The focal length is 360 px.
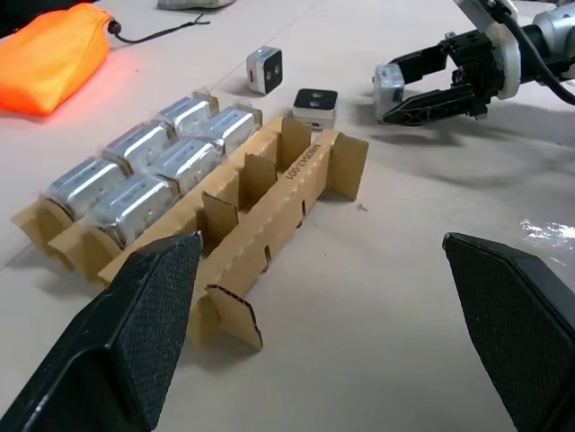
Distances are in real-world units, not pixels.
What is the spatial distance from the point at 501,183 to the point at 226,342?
23.9cm

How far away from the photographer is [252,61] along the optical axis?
14.29 inches

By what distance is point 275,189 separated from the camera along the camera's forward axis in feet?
0.71

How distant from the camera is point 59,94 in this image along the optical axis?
14.46 inches

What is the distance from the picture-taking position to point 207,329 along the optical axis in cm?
17.7

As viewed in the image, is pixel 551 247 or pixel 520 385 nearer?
pixel 520 385

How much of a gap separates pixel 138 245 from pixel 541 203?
10.98 inches

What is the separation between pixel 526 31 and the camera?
283 mm

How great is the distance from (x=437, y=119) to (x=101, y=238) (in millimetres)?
280

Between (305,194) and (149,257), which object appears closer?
(149,257)

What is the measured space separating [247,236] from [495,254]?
0.430 feet

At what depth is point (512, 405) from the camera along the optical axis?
0.07m

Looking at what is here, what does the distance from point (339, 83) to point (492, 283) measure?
0.36 metres

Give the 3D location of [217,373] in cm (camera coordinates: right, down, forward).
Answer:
(-3.5, 7.8, 17.7)

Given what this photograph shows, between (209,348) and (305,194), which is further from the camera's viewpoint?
(305,194)

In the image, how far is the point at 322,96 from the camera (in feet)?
1.10

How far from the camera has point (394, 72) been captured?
325 millimetres

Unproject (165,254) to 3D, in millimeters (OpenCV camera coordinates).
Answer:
(-27, 8, 77)

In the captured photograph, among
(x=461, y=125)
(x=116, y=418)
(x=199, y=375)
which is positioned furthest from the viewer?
(x=461, y=125)

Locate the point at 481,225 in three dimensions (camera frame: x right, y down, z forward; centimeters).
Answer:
(13.5, 0.5, 24.7)

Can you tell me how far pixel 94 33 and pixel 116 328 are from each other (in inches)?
18.83

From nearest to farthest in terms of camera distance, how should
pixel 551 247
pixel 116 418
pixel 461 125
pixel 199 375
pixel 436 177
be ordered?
1. pixel 116 418
2. pixel 199 375
3. pixel 551 247
4. pixel 436 177
5. pixel 461 125

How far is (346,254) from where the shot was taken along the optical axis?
0.23 metres
